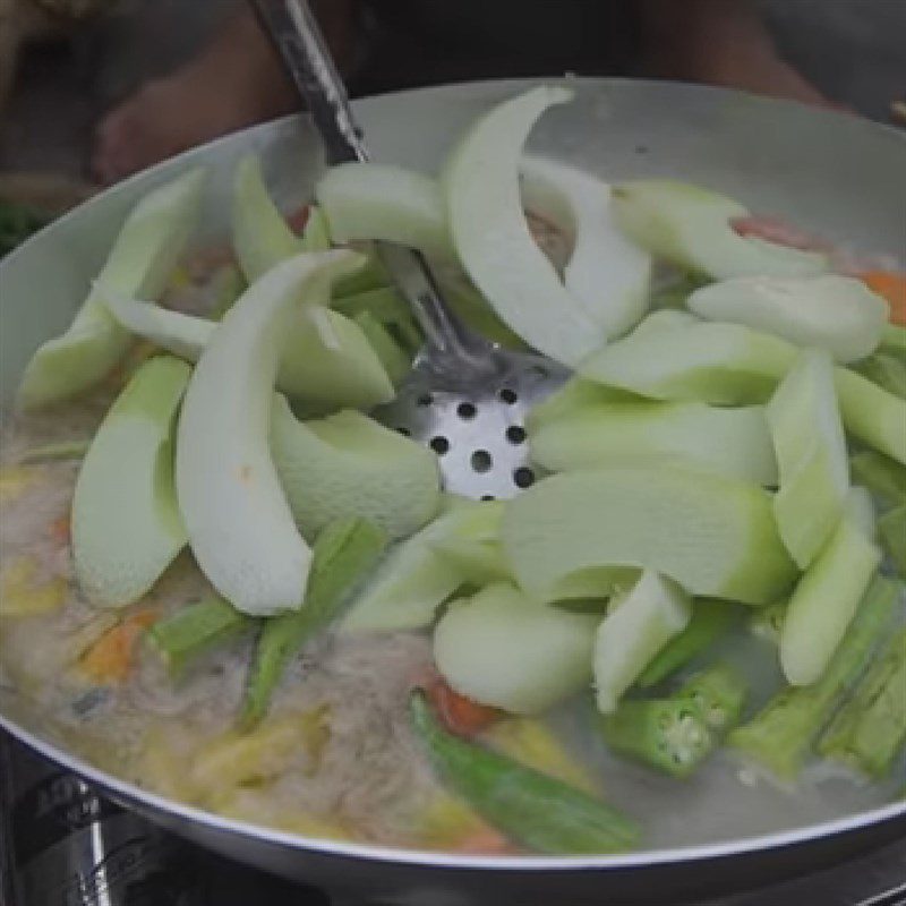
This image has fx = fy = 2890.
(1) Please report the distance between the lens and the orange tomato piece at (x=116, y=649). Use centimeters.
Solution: 86.0 centimeters
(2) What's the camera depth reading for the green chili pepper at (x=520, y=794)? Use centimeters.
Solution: 80.4 centimeters
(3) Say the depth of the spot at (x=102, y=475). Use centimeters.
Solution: 88.3 centimeters
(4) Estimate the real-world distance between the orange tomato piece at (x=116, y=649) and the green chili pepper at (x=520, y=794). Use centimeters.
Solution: 13.6 centimeters
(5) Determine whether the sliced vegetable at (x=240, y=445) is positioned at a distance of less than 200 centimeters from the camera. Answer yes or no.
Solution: yes
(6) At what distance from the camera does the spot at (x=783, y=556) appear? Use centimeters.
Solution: 83.9 centimeters
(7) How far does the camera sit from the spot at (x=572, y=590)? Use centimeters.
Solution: 83.6 centimeters
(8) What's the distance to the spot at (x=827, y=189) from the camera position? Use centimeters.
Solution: 104.2 centimeters
